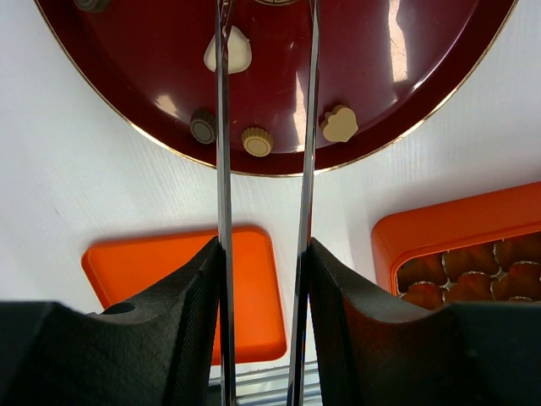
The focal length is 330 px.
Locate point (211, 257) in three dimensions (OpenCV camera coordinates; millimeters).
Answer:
(-21, 19, 119)

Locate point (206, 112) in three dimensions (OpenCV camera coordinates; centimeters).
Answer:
(-4.9, -7.1, 25.2)

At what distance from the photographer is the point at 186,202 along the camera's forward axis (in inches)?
11.73

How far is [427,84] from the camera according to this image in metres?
0.24

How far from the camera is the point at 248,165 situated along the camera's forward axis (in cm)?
25.9

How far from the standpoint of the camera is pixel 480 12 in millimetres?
218

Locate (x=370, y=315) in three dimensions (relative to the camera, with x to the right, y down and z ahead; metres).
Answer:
(0.020, 0.023, 0.068)

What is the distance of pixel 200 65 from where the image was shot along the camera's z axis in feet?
0.79

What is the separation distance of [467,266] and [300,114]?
19.5 cm

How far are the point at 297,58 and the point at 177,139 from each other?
10.7 cm

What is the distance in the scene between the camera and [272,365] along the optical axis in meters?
0.41

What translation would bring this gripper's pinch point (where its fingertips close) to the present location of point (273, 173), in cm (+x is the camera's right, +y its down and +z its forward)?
(0.5, -4.2, 10.7)

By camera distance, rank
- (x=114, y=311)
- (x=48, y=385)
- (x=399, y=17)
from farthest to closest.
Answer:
(x=399, y=17) → (x=114, y=311) → (x=48, y=385)

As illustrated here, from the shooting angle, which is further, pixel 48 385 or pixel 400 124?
pixel 400 124

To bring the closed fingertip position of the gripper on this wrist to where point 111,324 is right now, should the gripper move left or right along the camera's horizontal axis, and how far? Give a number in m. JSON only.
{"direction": "left", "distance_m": 0.017}

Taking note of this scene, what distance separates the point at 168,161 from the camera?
0.28 m

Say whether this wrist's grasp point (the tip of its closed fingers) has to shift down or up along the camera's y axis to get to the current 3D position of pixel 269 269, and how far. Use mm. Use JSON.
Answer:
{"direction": "down", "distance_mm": 47}

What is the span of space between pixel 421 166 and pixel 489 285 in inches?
4.94

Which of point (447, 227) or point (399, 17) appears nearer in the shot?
point (399, 17)

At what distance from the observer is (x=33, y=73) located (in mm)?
243

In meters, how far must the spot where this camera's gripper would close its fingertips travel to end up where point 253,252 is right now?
0.18

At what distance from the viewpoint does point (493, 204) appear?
28.1 cm

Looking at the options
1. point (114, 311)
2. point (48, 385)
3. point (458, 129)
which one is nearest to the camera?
point (48, 385)

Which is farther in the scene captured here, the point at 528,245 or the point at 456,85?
the point at 528,245

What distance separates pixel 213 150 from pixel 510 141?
0.24 meters

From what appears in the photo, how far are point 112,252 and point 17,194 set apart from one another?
9.5cm

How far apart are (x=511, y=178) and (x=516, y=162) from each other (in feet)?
0.05
